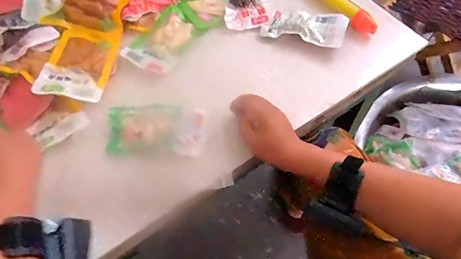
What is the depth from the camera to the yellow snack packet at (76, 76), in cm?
48.9
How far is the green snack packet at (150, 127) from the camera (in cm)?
45.3
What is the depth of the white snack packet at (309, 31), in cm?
56.4
